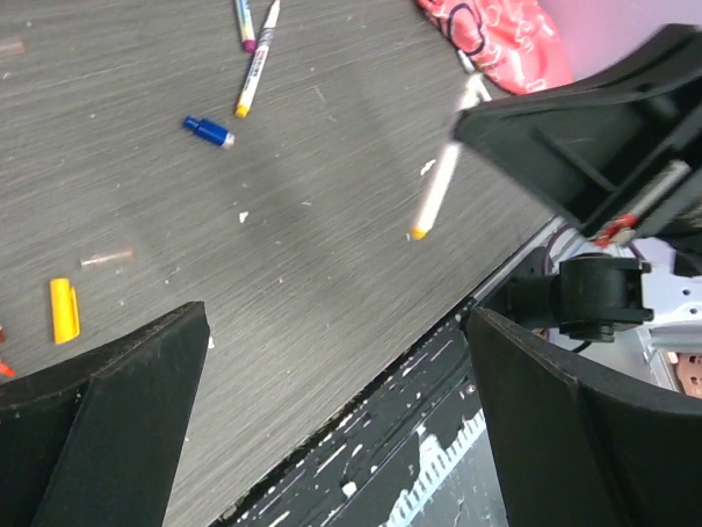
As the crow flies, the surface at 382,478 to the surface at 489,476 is 155 millimeters.
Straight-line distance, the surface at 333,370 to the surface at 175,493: 158 millimeters.
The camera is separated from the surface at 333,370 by 412 millimeters.
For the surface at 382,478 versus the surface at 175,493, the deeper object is the surface at 382,478.
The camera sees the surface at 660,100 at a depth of 196 millimeters.
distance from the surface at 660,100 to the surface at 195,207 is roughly 305 millimeters
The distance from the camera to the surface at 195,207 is 358 millimeters.
